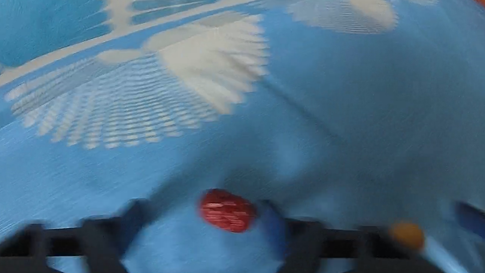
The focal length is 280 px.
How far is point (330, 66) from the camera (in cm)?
24.3
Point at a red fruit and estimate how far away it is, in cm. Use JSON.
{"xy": [226, 211], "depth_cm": 14.5}
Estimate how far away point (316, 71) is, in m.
0.237
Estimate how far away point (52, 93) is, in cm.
22.5
